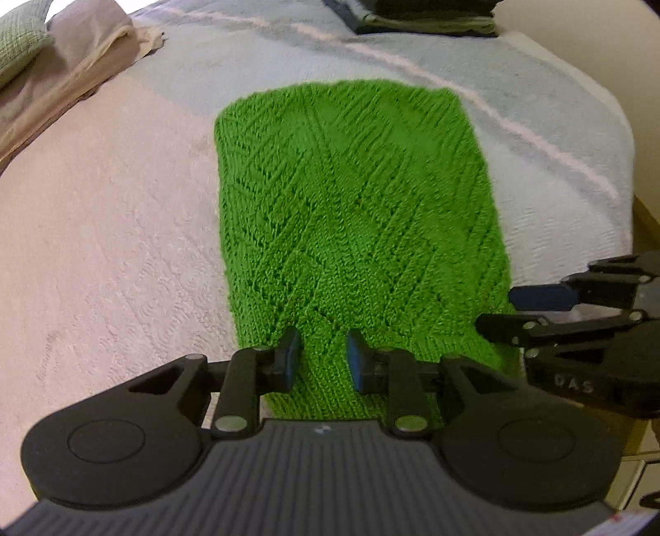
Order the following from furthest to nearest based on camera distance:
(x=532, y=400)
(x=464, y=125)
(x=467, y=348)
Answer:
(x=464, y=125) → (x=467, y=348) → (x=532, y=400)

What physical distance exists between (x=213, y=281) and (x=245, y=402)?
0.153 metres

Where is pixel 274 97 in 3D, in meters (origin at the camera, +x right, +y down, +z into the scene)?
(-0.043, -0.136, 0.212)

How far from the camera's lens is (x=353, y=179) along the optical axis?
18.6 centimetres

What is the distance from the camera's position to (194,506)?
0.125 feet

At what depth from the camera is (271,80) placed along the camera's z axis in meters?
0.319

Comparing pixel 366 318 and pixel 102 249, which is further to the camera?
pixel 102 249

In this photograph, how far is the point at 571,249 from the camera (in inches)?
7.79

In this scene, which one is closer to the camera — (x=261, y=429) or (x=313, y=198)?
(x=261, y=429)

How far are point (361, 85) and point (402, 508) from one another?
0.863 ft

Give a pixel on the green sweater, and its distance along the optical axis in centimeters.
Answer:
[354,222], 17.6 centimeters

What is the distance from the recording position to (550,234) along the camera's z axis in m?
0.204

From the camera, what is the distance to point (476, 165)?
20.1cm

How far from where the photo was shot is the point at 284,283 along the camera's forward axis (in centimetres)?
16.3

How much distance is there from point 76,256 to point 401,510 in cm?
32.3

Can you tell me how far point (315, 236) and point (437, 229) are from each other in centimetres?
7.3

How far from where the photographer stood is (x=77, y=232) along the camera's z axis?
0.788ft

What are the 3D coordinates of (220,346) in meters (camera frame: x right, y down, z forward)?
(-0.071, 0.049, 0.190)
